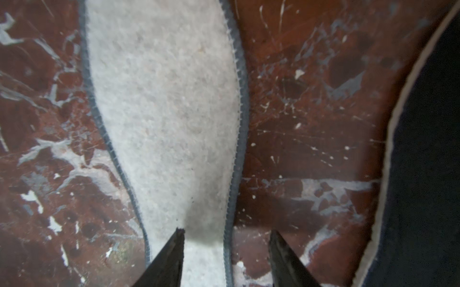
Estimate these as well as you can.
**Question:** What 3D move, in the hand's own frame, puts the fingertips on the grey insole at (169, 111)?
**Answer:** 3.1 centimetres left, 6.4 centimetres up, 2.3 centimetres forward

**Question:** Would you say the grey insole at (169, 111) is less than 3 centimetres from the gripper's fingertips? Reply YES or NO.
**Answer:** NO

